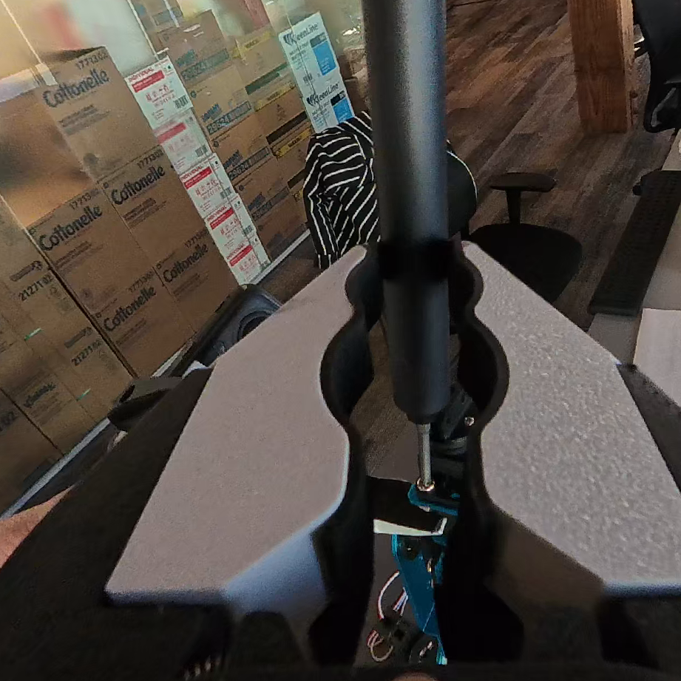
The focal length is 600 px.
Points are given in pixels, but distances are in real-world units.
Pixel x=308, y=12 and pixel x=654, y=22 are 1926 mm apart.
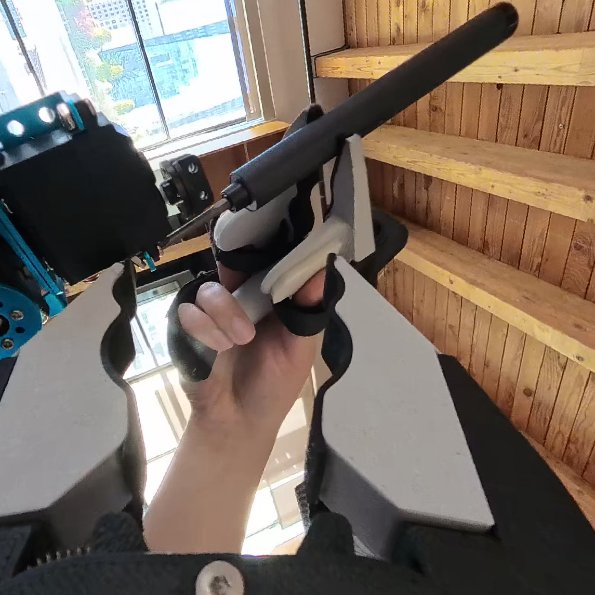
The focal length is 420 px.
Pixel x=579, y=276 and pixel x=377, y=345 are 2738 mm apart.
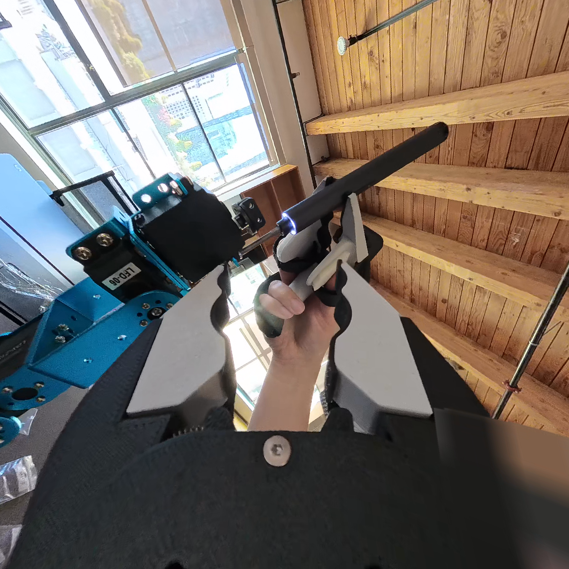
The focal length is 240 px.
Pixel x=168, y=106 and pixel x=324, y=63 are 1836 mm apart.
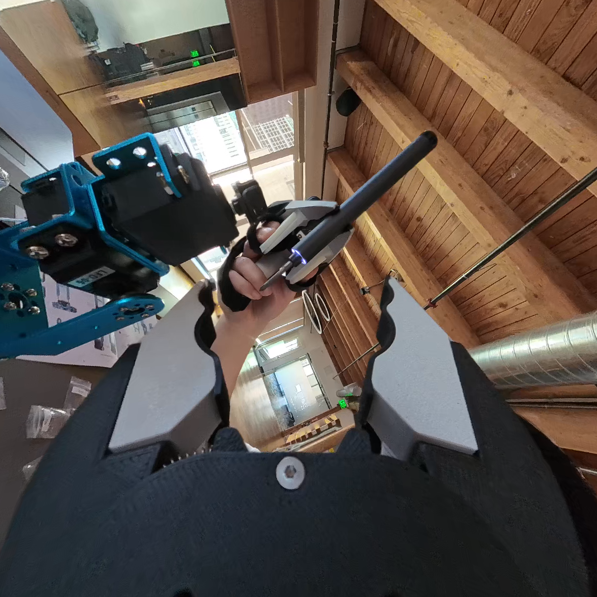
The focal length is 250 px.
Pixel x=331, y=521 and pixel x=465, y=229 are 2993 mm apart.
